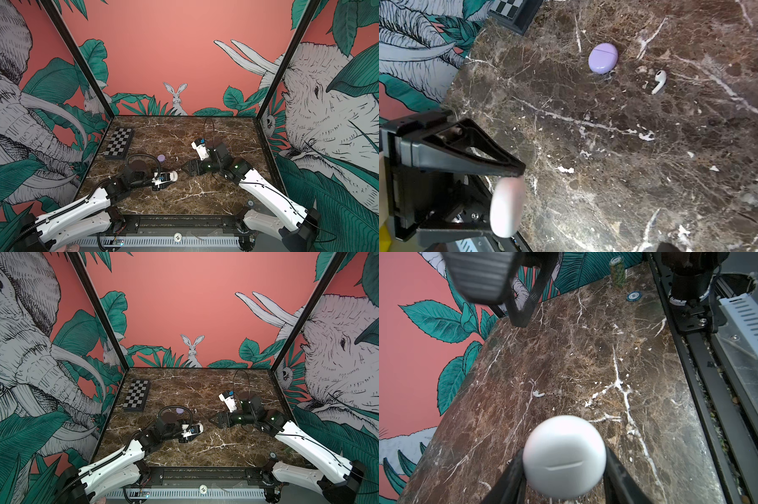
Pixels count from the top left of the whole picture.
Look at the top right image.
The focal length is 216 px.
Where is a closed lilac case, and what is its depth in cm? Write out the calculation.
Pixel: (602, 58)
Endpoints: (590, 54), (616, 62)
Apparent span = √((616 − 590)² + (62 − 54)²) = 27 px
Real span ≈ 4.8 cm
Depth = focal length × real span ÷ apparent span = 216 × 4.8 ÷ 27 = 38.4 cm
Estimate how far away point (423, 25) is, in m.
0.580
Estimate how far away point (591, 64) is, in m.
0.370
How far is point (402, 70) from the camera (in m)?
0.597
